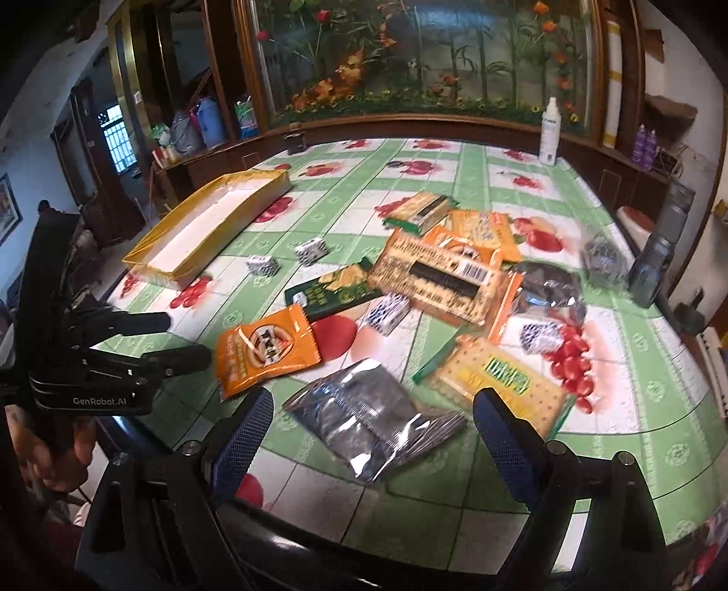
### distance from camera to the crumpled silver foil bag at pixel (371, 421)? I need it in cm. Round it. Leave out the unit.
15

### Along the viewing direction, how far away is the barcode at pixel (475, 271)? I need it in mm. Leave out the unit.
215

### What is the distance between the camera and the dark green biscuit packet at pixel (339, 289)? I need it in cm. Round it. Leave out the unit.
25

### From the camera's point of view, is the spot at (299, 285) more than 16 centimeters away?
yes

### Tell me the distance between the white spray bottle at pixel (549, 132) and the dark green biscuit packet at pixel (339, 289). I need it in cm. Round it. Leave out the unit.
61

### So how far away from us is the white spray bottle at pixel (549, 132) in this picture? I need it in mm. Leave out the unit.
435

